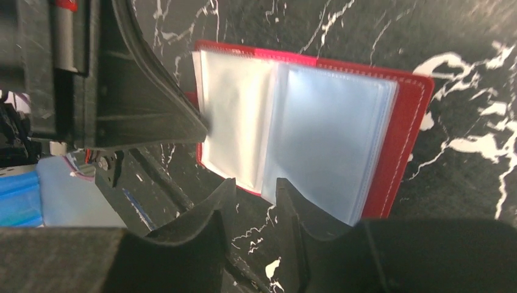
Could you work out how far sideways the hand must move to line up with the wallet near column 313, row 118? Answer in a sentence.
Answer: The lateral move that lines the hand up with the wallet near column 313, row 118 is 34 millimetres to the right.
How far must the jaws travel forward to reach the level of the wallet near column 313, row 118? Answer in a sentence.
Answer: The axial distance from the jaws to the wallet near column 313, row 118 is 31 millimetres.
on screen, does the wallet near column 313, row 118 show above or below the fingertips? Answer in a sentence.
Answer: In the image, the wallet near column 313, row 118 is above the fingertips.
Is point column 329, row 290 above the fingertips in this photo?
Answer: No.
